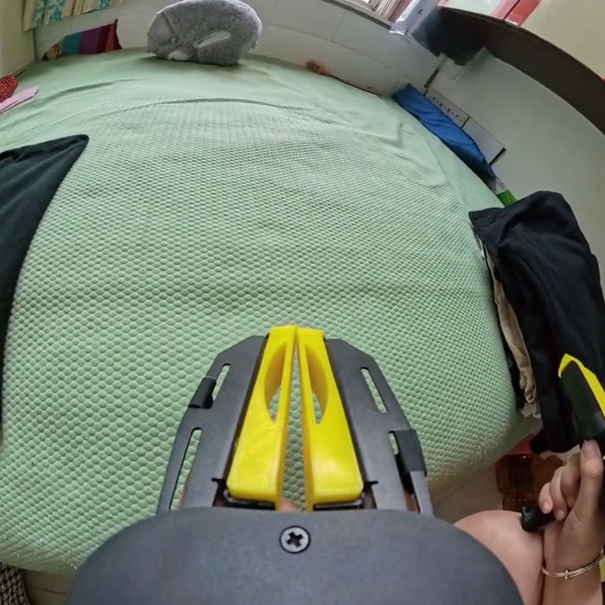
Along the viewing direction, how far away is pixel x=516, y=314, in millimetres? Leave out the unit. 326
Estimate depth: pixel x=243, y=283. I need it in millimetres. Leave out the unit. 258
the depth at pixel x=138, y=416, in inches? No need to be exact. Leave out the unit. 6
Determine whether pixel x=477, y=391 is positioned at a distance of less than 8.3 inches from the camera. nope
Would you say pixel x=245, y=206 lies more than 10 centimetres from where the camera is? yep
